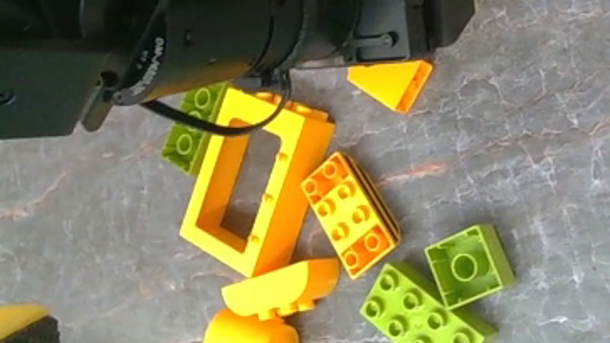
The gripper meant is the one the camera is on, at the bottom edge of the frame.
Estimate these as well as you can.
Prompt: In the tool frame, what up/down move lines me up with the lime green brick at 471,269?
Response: 150 mm down

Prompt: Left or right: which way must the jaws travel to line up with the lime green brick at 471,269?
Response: right

